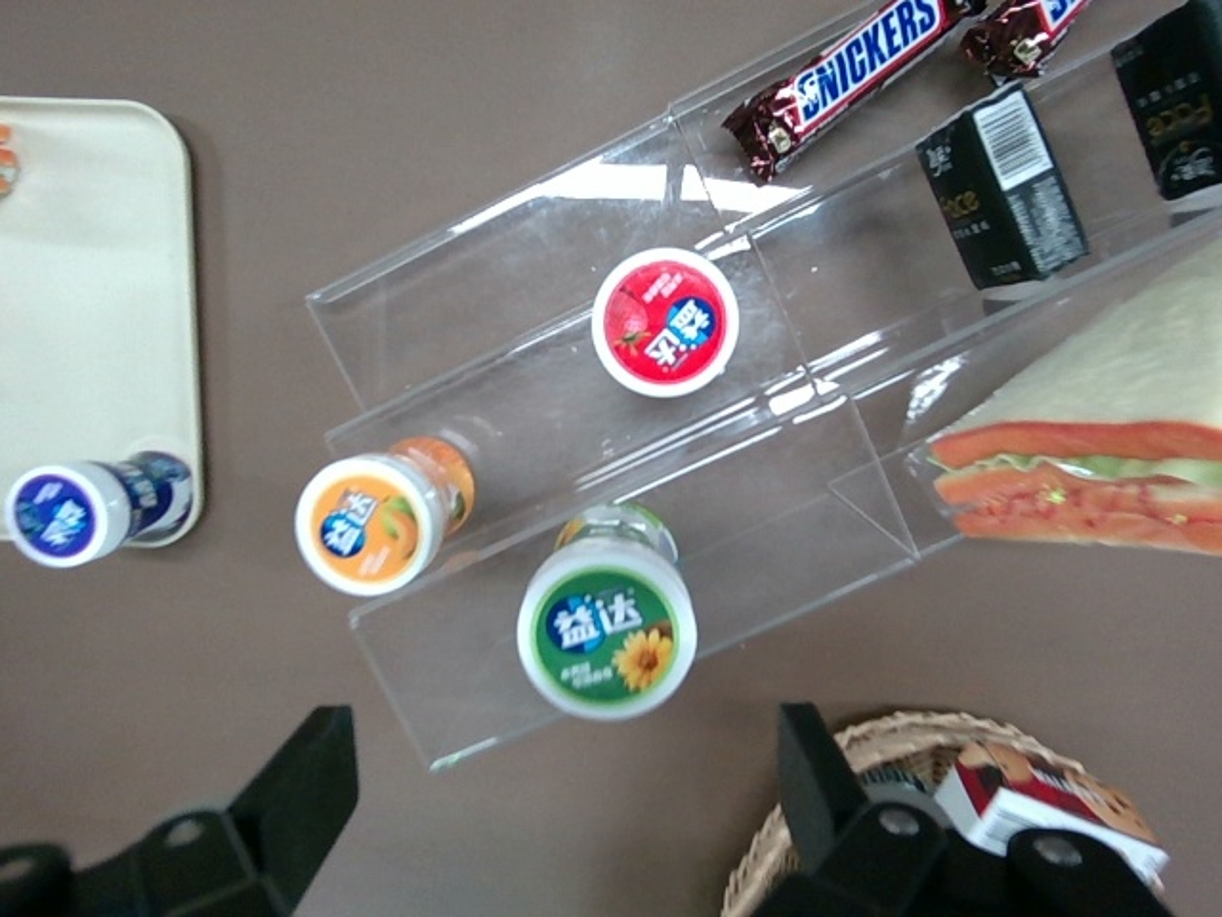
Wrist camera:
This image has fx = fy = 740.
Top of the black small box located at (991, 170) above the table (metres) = 0.14
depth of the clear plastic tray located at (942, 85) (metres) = 0.41
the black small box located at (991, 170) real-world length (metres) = 0.07
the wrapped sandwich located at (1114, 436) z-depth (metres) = 0.22
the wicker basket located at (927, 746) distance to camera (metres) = 0.40
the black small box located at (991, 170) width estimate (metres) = 0.05
